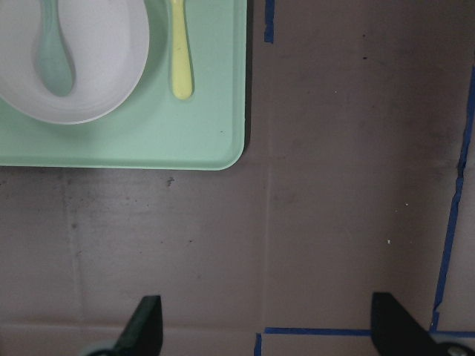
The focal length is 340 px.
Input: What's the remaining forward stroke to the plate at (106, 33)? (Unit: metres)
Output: In the pointing direction, the distance still to close between the jaws and the plate at (106, 33) is 0.238 metres.
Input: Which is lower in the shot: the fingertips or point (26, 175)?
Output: In the shot, the fingertips appear lower than point (26, 175).
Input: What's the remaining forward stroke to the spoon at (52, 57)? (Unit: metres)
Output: In the pointing direction, the distance still to close between the jaws and the spoon at (52, 57) is 0.240 metres.
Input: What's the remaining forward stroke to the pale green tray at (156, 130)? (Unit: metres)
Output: In the pointing direction, the distance still to close between the jaws and the pale green tray at (156, 130) is 0.253 metres.
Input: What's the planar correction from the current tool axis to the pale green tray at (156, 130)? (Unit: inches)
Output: The in-plane displacement from the gripper axis to the pale green tray at (156, 130) amounts to 4.4 inches to the left and 3.5 inches up.
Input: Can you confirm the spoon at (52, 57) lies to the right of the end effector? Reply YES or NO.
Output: NO
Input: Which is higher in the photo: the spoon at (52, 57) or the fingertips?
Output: In the photo, the spoon at (52, 57) appears higher than the fingertips.
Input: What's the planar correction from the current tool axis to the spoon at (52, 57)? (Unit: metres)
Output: To line the gripper up with the spoon at (52, 57) in its own frame, it should move 0.223 metres to the left and 0.170 metres up.
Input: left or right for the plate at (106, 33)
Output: The plate at (106, 33) lies to the gripper's left.
